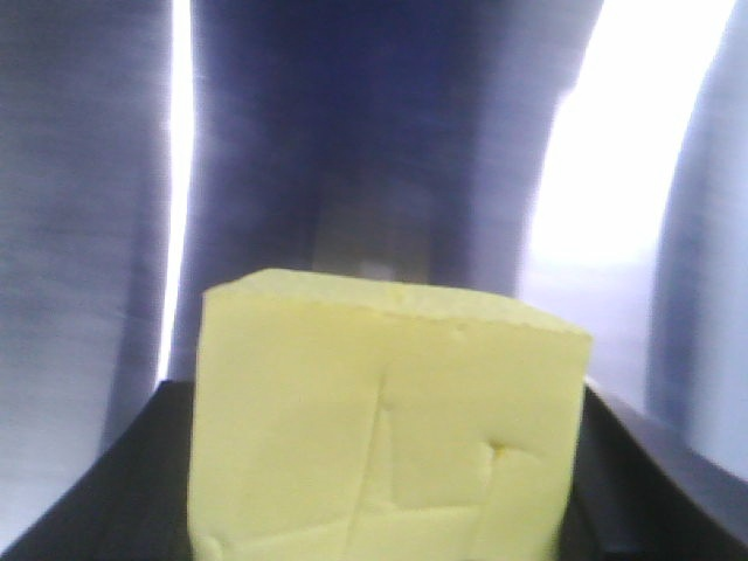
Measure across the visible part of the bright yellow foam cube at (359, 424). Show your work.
Real size ~ 5.4 cm
Edges: (194, 411), (575, 441)
Apparent size = sqrt((575 - 194)**2 + (441 - 411)**2) = 382 px
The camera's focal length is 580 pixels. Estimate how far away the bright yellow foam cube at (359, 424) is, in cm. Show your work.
Distance from the camera = focal length * real size / apparent size = 580 * 5.4 / 382 = 8.2 cm
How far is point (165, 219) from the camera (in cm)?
21.1
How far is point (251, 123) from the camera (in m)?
0.217
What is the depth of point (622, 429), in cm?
9.2
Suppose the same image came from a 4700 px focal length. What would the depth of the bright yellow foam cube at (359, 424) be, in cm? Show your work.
Distance from the camera = focal length * real size / apparent size = 4700 * 5.4 / 382 = 66.4 cm
